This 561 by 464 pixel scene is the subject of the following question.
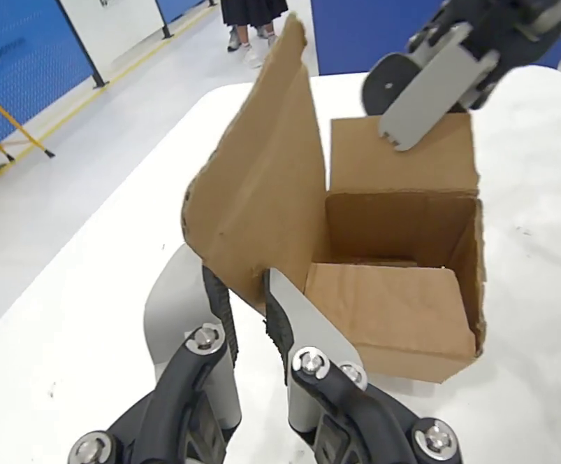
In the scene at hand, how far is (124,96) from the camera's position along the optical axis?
2.991m

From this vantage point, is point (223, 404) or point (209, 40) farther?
point (209, 40)

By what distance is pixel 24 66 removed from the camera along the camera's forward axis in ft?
8.738

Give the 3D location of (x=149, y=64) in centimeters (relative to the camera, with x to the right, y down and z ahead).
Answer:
(-134.1, -171.7, 357.1)

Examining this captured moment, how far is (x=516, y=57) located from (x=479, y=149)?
27.6 cm

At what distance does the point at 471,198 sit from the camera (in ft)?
0.532

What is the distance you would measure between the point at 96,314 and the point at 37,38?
342.4 cm

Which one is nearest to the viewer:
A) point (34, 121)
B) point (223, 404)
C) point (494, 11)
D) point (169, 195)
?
point (223, 404)

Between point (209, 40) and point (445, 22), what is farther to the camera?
point (209, 40)

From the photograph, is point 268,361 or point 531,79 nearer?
point 268,361

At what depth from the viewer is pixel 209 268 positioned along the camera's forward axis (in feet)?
0.330

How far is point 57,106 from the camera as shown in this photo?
303.7 cm

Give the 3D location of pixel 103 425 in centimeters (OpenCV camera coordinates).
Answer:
(-13.5, 14.6, 23.4)

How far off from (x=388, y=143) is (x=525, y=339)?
0.174 m

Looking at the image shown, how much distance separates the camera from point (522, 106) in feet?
1.441

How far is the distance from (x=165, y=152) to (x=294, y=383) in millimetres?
523

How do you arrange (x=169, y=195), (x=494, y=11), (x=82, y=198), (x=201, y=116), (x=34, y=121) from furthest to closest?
(x=34, y=121), (x=82, y=198), (x=201, y=116), (x=169, y=195), (x=494, y=11)

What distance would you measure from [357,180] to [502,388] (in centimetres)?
16.6

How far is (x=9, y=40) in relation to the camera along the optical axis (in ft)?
8.314

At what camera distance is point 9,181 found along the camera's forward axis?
225.7cm

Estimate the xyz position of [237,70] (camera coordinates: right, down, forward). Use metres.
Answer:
(-0.345, -1.299, 2.842)

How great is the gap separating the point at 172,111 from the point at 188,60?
1.151 m

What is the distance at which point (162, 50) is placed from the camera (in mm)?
3824
